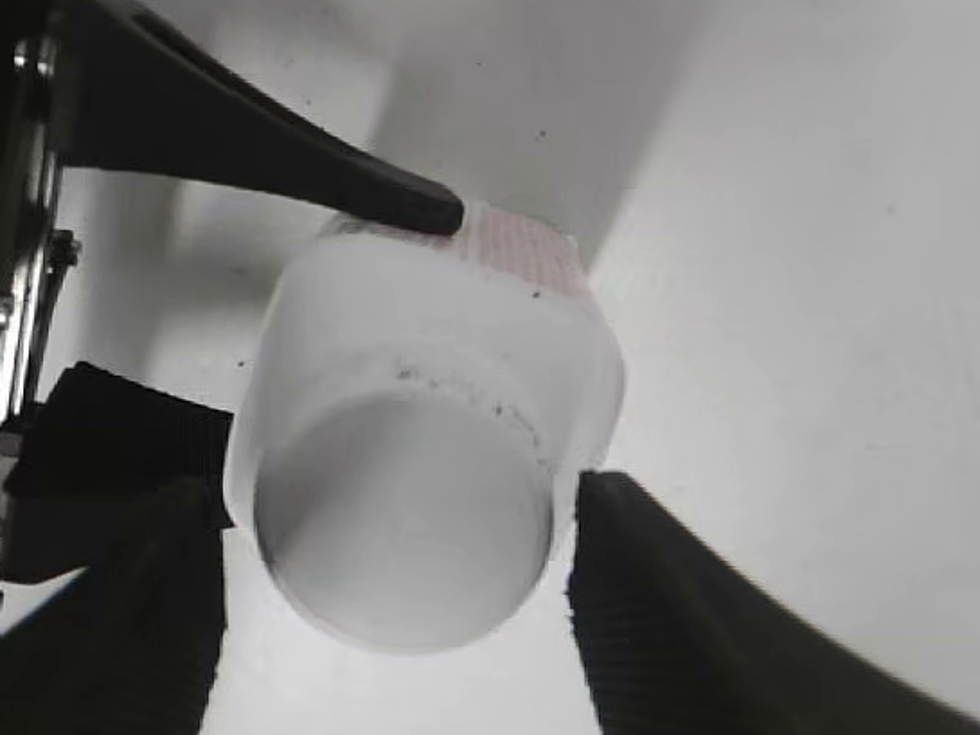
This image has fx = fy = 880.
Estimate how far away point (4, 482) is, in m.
0.157
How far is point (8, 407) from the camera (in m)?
0.161
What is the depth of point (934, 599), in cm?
24.2
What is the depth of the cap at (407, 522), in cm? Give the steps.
Real size ≈ 3.8 cm
Edge pixels: (256, 522), (551, 522)
Size in pixels = 551 - 256 = 295 px
Distance = focal length × real size / size in pixels = 880 × 3.8 / 295 = 11.3 cm
